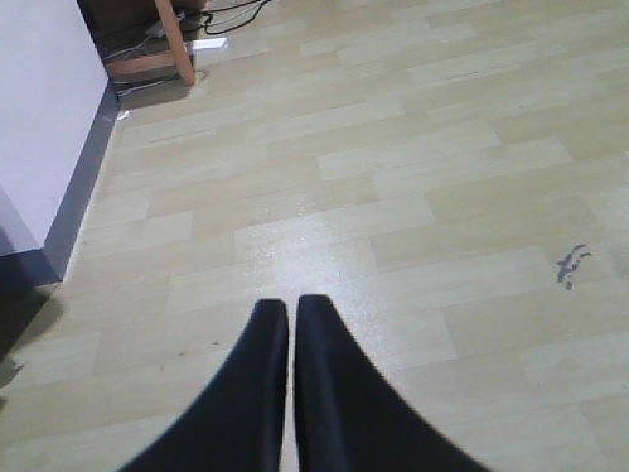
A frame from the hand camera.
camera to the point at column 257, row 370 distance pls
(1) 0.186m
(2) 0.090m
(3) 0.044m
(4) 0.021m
2
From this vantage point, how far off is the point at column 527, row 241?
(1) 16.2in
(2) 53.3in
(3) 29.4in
2
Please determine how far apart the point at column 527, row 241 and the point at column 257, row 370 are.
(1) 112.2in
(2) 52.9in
2
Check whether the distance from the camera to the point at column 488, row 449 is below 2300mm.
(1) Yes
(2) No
1
